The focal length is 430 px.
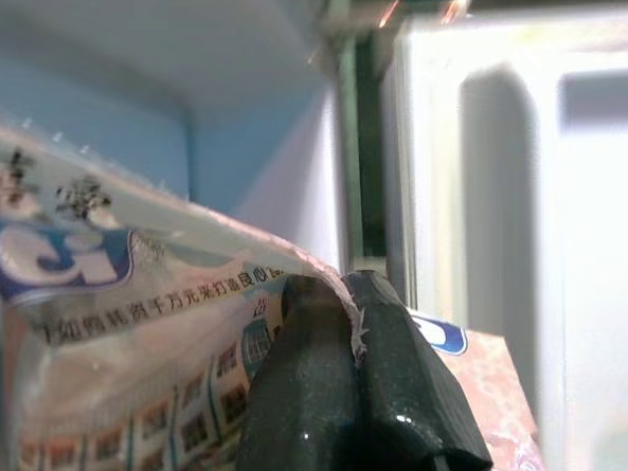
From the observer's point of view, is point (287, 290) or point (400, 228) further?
point (400, 228)

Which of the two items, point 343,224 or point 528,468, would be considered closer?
point 528,468

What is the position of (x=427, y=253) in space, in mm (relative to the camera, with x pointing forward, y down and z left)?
(239, 10, -63)

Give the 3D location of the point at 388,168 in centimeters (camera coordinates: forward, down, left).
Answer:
(26.5, -4.1, -4.5)

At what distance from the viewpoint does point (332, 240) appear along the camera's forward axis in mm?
278

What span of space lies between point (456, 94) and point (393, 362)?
20.1 cm

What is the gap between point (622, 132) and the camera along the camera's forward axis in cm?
23.8

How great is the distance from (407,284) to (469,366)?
153mm

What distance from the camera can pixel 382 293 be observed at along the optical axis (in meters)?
0.080

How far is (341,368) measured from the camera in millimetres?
61

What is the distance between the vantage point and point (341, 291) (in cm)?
7.3

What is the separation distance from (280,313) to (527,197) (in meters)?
0.160

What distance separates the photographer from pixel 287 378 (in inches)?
2.36

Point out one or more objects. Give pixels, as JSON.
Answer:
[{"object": "crinkly printed plastic snack packet", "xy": [124, 336]}]

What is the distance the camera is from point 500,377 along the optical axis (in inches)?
4.00

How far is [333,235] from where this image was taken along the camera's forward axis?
277mm

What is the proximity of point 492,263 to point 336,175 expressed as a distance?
0.361ft

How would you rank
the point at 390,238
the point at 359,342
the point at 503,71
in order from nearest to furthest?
the point at 359,342
the point at 503,71
the point at 390,238
